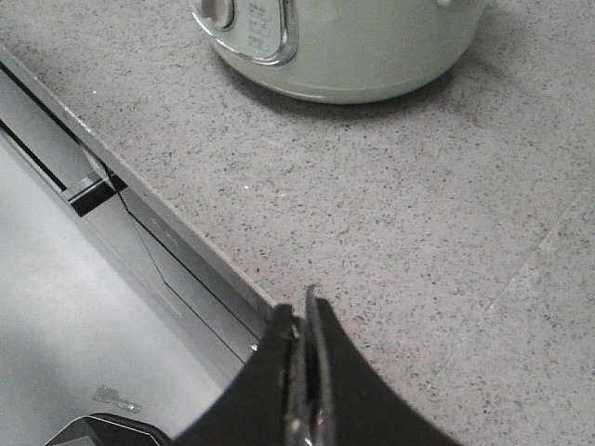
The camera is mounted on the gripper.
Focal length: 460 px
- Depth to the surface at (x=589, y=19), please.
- 46 cm
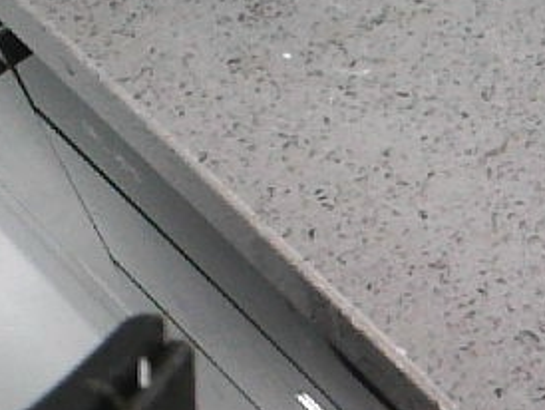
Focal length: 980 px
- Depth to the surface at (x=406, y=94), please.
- 32 cm
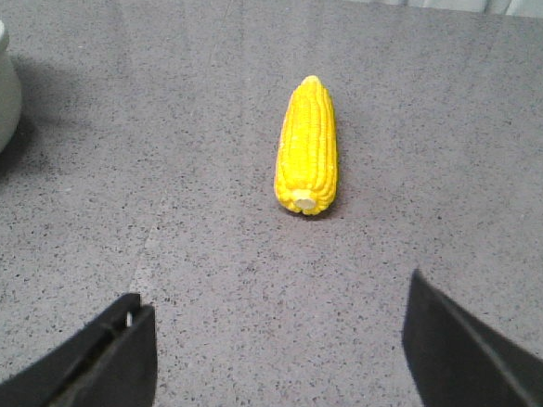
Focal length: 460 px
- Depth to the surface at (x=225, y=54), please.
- 56 cm
